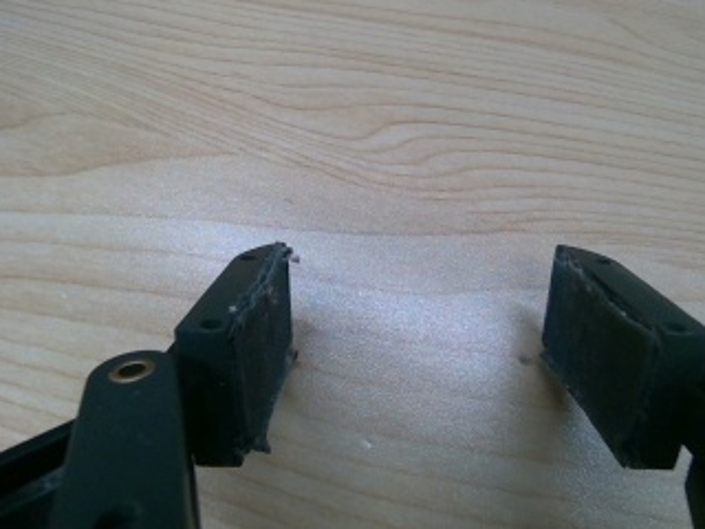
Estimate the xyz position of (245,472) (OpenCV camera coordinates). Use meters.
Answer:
(-0.021, 0.041, 0.095)

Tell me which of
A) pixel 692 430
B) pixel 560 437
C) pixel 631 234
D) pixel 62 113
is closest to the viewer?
pixel 692 430

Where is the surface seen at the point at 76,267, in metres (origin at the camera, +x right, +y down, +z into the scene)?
(-0.067, 0.001, 0.120)

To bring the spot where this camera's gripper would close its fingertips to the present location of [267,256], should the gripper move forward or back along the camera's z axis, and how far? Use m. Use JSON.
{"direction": "back", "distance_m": 0.024}

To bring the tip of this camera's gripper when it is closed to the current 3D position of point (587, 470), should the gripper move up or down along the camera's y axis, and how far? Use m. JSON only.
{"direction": "down", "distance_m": 0.035}

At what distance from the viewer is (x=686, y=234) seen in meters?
0.118

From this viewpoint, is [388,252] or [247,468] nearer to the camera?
[247,468]

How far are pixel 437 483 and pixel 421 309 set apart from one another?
37 mm

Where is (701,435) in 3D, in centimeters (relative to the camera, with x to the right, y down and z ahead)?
(4.6, 2.3, 6.0)

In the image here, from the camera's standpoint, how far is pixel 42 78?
153 mm

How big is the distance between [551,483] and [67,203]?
134mm

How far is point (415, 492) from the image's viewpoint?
0.303 feet

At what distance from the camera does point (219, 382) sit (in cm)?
6.7

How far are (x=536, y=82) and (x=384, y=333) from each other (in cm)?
9.6

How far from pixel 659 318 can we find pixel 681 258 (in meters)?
0.065

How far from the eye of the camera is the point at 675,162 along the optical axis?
12.9 centimetres

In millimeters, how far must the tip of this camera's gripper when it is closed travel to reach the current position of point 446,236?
18

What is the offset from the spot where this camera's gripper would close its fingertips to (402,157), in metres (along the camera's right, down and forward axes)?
(-0.002, -0.036, 0.021)

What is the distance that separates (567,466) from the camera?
0.305 feet

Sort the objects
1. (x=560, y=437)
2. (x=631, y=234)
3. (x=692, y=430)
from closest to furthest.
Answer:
(x=692, y=430)
(x=560, y=437)
(x=631, y=234)

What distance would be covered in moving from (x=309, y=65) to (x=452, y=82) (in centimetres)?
4.6

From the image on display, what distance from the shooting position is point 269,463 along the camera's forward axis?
96 mm

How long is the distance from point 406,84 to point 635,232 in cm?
7.8

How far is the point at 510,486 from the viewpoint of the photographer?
0.301 ft

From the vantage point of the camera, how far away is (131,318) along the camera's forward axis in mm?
113

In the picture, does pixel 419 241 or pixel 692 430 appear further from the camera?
pixel 419 241

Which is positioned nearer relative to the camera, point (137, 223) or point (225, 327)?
point (225, 327)
